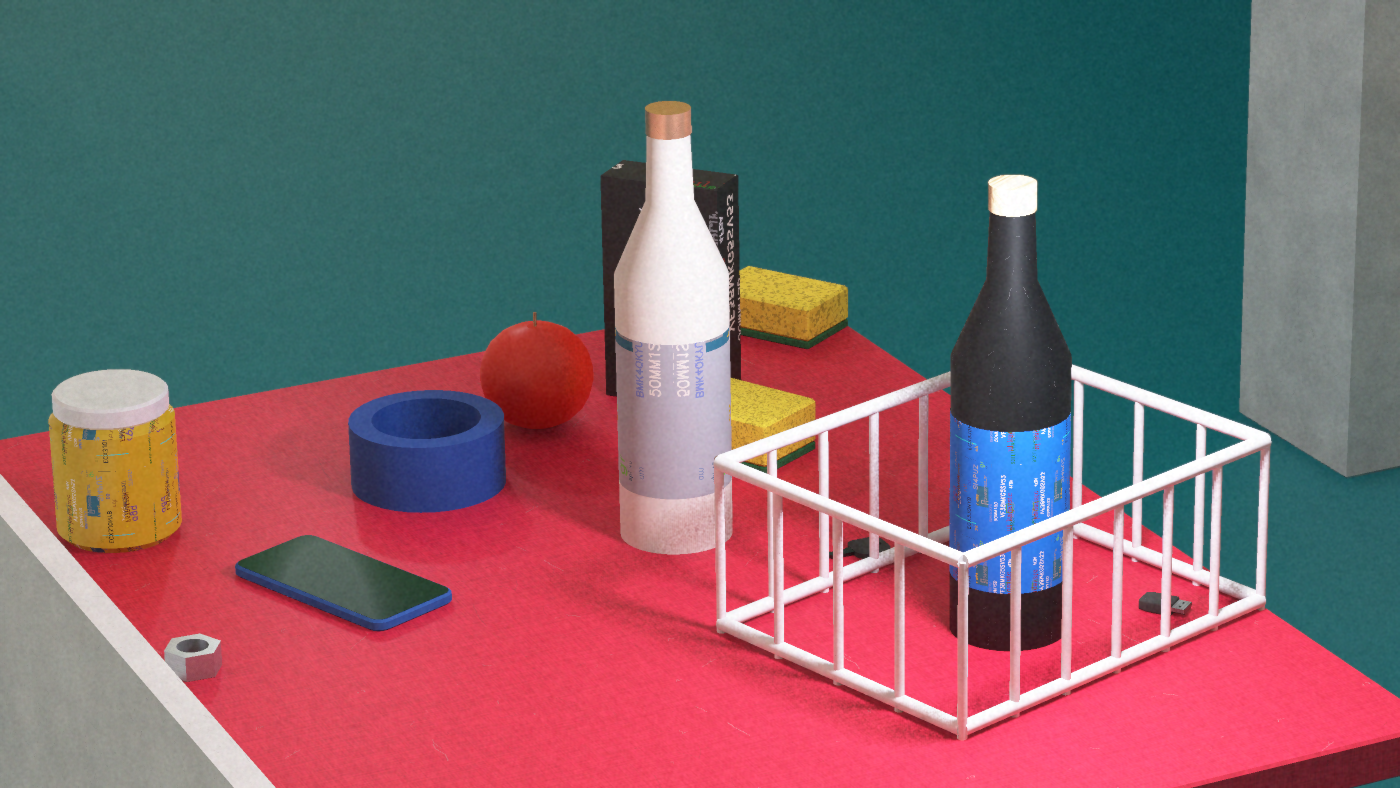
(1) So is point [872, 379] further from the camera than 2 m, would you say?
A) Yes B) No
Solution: A
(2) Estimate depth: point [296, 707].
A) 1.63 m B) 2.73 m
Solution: B
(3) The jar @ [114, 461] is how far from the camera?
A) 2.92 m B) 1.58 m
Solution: A
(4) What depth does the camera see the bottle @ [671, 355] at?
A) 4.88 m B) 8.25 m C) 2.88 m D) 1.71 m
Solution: C
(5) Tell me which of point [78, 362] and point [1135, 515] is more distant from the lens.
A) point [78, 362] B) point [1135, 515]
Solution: A
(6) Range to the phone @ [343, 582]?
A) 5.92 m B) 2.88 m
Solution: B
